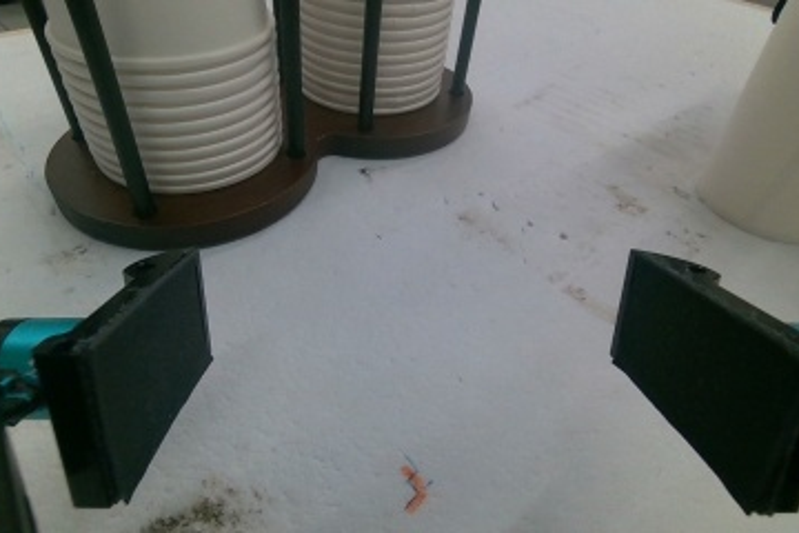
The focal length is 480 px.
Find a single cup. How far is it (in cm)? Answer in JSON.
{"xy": [784, 134], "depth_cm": 17.7}
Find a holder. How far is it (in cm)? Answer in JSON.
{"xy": [231, 205], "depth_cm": 17.5}
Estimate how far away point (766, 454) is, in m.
0.064
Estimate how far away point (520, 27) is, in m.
0.372
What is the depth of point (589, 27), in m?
0.382
